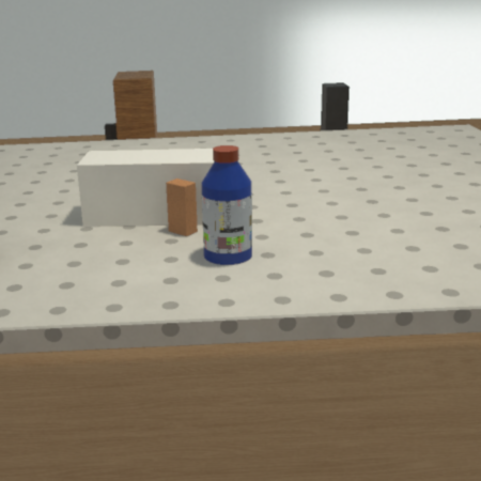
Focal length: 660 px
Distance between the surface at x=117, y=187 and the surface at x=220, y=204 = 7.7 inches
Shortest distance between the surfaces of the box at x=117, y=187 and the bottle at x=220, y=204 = 2.9 inches
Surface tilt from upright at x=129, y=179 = 0 deg
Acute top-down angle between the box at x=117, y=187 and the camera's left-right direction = 0 deg
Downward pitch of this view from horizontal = 22 deg
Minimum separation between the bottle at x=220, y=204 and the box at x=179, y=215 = 2.0 inches
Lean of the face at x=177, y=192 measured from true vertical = 0 deg
